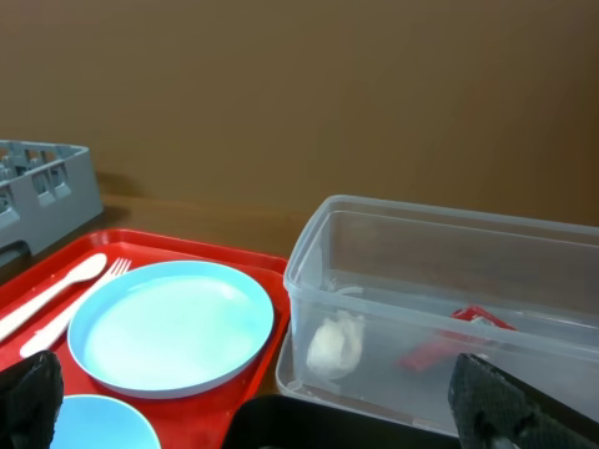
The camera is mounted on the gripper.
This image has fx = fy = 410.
Q: What depth would a depth sensor at the camera report for point (306, 94)? Tell me briefly.
A: Maybe 561 mm.
Q: Range to point (161, 151)? Answer in a sentence.
A: It's 638 mm away.
Q: Depth to point (585, 377), please. Answer in a sentence.
A: I'd say 236 mm.
Q: Find the distance between point (345, 120) and the camera. Tell me briefly.
A: Looks like 568 mm.
Q: Please determine how far apart point (585, 377) and point (256, 115) are. Answer in a sentence.
A: It's about 478 mm.
Q: From where this photo was taken, how far away is point (478, 333)? Answer in a sentence.
A: It's 245 mm away.
